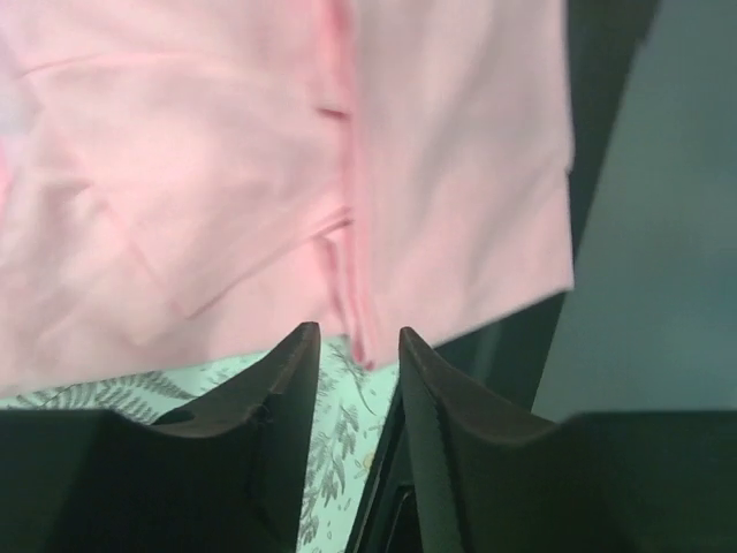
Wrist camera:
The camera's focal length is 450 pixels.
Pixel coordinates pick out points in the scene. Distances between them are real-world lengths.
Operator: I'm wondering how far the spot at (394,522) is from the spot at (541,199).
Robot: 0.262 m
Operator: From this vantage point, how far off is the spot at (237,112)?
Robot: 0.245 m
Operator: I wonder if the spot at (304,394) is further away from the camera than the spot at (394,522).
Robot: no
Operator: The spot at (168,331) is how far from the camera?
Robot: 0.245 m
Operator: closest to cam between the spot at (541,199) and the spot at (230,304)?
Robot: the spot at (230,304)
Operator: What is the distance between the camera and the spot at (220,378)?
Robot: 0.261 m
